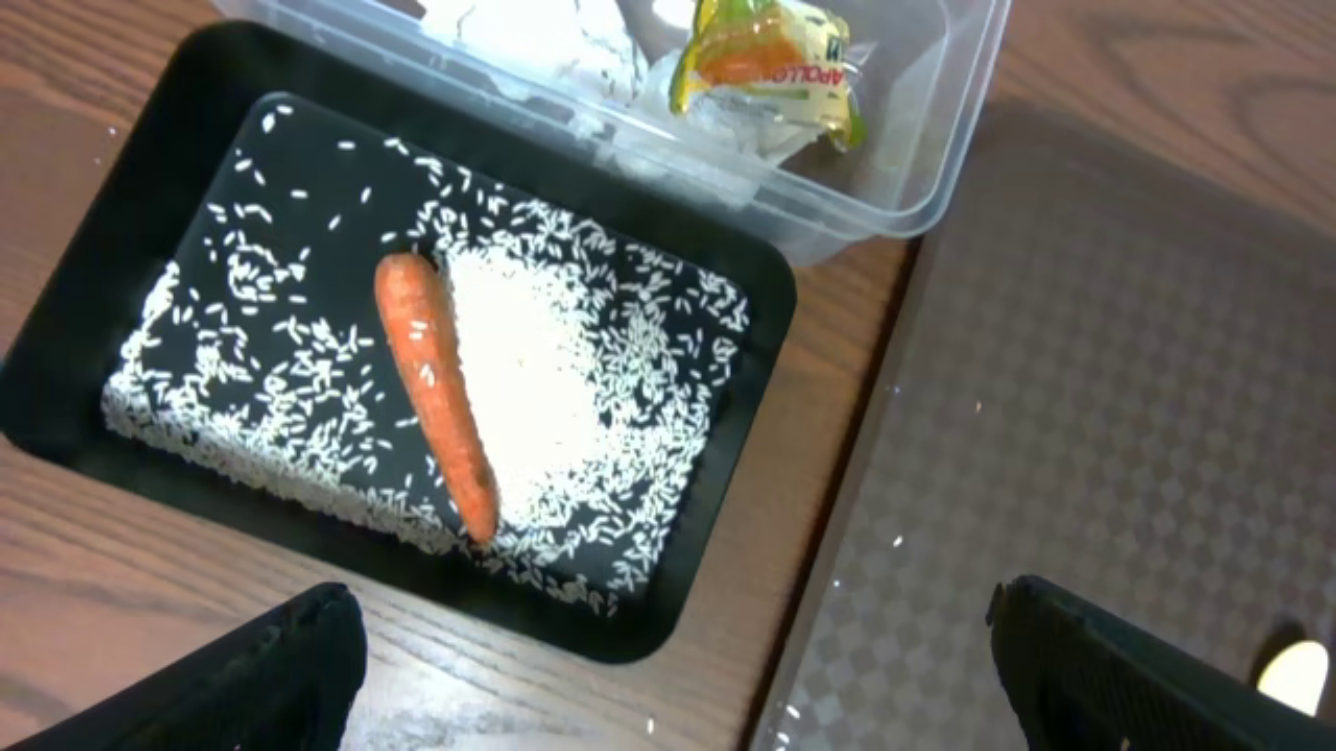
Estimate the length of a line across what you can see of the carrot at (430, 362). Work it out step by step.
Real span ~ 13.1 cm
Opposite edges: (399, 253), (484, 548)
Span in pixels = sqrt((484 - 399)**2 + (548 - 253)**2) = 307 px
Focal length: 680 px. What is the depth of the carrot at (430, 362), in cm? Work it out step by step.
Distance from the camera = focal length * real span / span in pixels = 680 * 13.1 / 307 = 29.0 cm
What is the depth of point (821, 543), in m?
0.322
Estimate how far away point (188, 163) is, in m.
0.290
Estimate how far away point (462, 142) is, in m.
0.304
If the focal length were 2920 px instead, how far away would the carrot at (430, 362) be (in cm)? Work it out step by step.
Distance from the camera = focal length * real span / span in pixels = 2920 * 13.1 / 307 = 124.6 cm
